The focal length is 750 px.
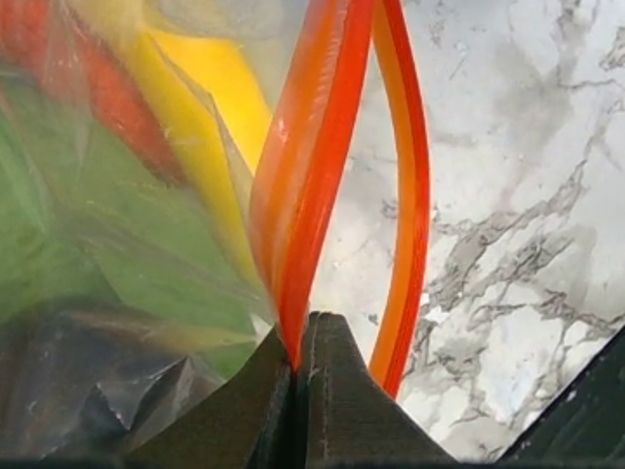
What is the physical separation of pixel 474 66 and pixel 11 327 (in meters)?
0.23

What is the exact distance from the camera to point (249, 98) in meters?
0.24

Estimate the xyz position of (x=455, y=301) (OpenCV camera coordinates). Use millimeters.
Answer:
(65, 30, 336)

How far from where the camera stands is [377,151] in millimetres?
323

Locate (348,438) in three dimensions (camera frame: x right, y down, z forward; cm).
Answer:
(0.4, 2.3, 8.5)

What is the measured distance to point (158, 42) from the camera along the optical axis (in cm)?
24.0

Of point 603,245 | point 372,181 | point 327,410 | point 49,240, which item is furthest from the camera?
point 603,245

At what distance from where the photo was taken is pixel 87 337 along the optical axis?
0.24 meters

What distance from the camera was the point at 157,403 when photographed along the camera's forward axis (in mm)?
241

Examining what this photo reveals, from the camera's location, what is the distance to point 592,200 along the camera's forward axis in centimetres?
37.3

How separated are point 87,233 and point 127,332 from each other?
0.03m

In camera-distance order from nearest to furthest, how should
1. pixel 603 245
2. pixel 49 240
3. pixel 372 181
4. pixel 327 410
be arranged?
pixel 327 410, pixel 49 240, pixel 372 181, pixel 603 245

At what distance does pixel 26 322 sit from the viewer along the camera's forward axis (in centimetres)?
23.4

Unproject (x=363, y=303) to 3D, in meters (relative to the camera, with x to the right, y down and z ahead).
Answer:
(0.022, 0.029, 0.317)

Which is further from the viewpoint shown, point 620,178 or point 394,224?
point 620,178

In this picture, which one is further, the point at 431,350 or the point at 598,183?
the point at 598,183

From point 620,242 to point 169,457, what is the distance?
1.143ft

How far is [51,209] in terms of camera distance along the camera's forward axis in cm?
23.7

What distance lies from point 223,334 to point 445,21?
0.605 ft

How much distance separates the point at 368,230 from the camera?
0.32 metres

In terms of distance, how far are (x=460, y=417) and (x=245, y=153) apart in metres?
0.17

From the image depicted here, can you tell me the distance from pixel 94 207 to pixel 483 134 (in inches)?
7.34

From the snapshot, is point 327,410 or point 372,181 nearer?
point 327,410
